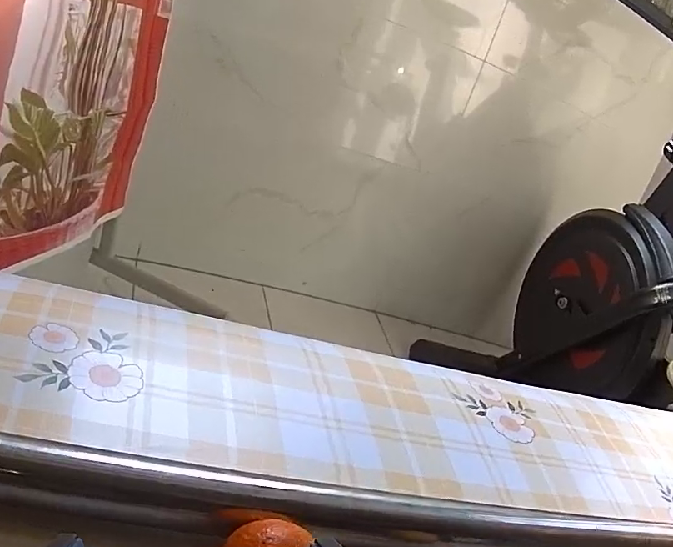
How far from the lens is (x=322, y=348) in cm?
40.1

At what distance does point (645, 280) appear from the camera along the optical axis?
1.118 m

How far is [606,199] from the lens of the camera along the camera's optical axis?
5.070 feet

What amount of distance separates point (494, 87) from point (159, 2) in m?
0.759

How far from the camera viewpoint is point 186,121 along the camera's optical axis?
1.207 metres

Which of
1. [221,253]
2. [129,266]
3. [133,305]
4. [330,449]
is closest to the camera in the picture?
[330,449]

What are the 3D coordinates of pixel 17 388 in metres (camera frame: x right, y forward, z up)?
(-0.148, 0.260, -0.051)

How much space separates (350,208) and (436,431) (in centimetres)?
106.9

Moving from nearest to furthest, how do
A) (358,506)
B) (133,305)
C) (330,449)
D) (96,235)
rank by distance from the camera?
(358,506) < (330,449) < (133,305) < (96,235)

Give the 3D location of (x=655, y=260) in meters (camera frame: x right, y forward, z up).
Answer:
(0.630, 1.112, 0.055)

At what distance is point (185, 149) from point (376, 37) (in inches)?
18.17

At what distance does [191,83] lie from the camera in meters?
1.175

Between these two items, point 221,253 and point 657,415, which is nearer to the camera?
point 657,415

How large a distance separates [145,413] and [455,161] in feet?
4.075

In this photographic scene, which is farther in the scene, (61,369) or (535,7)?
(535,7)

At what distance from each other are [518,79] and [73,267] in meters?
1.046

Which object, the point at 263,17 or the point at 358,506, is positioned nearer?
the point at 358,506

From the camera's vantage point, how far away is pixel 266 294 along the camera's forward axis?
1.429 metres

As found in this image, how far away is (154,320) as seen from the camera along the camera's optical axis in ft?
1.170

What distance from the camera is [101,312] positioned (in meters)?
0.344

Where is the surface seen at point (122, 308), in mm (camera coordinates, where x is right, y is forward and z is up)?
(-127, 357, -19)

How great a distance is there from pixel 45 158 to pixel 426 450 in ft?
2.352

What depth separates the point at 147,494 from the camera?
21.2cm
